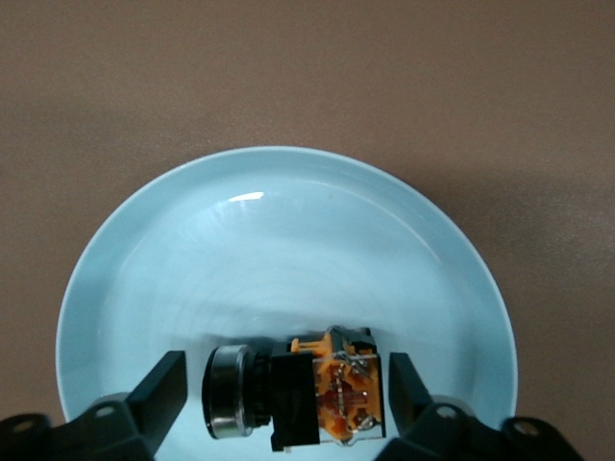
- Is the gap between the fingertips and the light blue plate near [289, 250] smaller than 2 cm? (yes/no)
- no
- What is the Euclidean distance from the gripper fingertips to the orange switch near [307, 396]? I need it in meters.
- ~0.029 m
